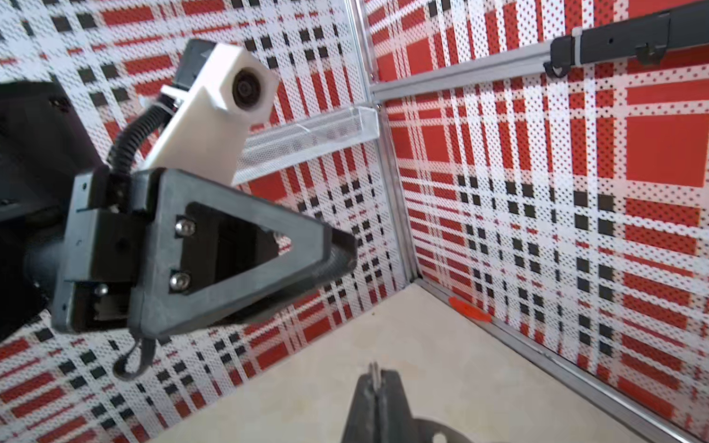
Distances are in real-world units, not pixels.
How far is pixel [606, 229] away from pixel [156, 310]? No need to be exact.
49 centimeters

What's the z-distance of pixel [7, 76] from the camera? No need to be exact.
50 centimeters

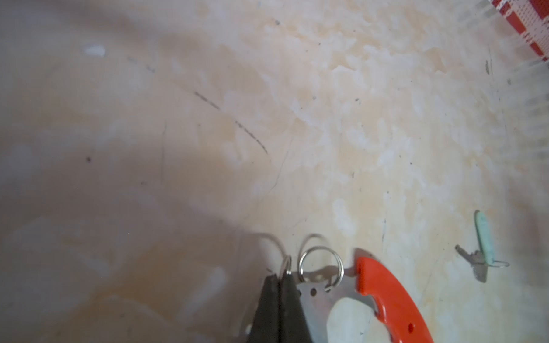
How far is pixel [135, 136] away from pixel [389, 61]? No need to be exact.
21 centimeters

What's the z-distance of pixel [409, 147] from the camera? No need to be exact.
18 centimeters

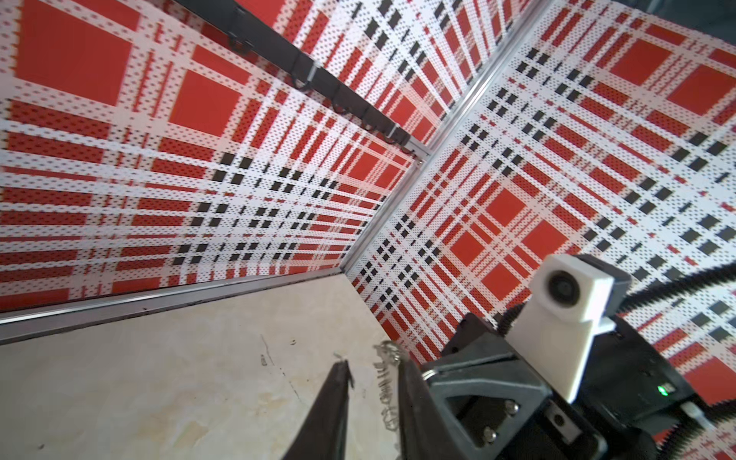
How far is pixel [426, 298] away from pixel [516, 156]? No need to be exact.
44 centimeters

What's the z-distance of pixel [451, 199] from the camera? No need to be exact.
75 centimeters

